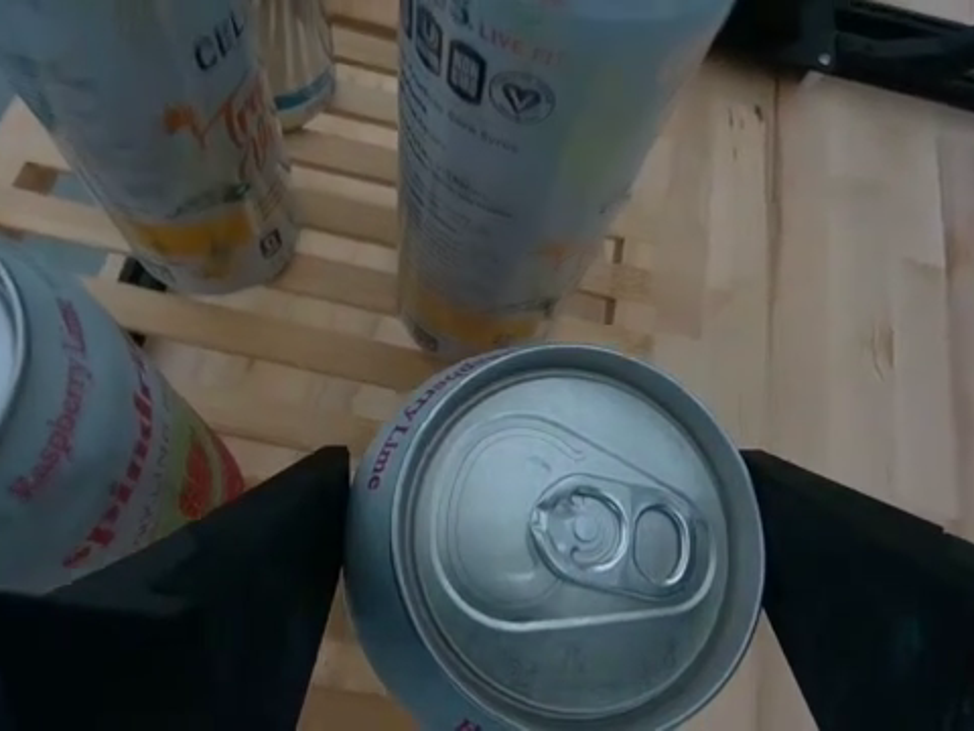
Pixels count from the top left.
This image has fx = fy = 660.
Would the lens need a longer focus distance for the silver can located at (301, 94) than for the pale can located at (138, 80)?
Yes
If this photo were printed on thin paper and viewed from the back against a light, which side would the silver can located at (301, 94) be on, left or right?
Right
First claim: the pale can located at (138, 80) is closer to the camera than the silver can located at (301, 94). Second claim: the silver can located at (301, 94) is closer to the camera than the pale can located at (138, 80). Which should be rejected, the second claim or the first claim?
The second claim
